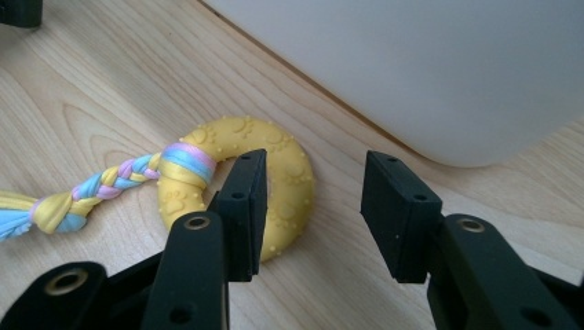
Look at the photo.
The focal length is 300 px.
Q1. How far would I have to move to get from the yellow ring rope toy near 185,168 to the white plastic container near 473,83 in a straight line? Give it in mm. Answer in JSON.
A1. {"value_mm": 117}

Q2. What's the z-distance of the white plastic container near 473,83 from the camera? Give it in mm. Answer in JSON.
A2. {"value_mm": 93}

